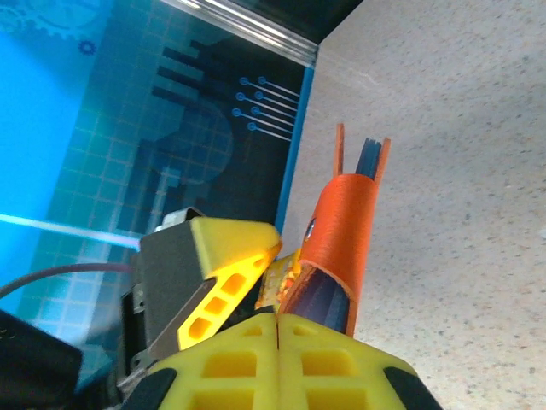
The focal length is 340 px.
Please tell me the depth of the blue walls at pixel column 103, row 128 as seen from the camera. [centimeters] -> 60.0 centimeters.
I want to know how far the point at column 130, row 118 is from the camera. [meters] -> 0.618 meters.
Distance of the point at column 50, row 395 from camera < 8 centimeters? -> No.
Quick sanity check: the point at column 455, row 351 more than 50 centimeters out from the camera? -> No.
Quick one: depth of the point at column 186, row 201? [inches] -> 25.5 inches.
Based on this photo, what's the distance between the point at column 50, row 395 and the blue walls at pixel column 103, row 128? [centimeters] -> 52.2 centimeters.
